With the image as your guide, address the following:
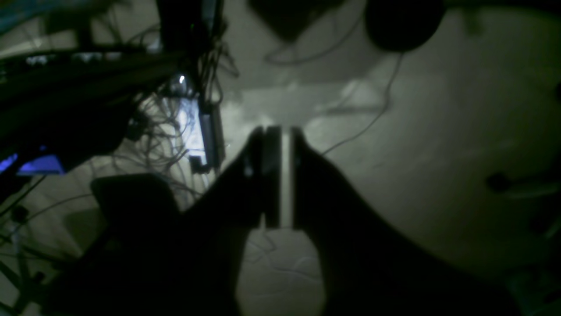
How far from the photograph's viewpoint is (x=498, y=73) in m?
0.218
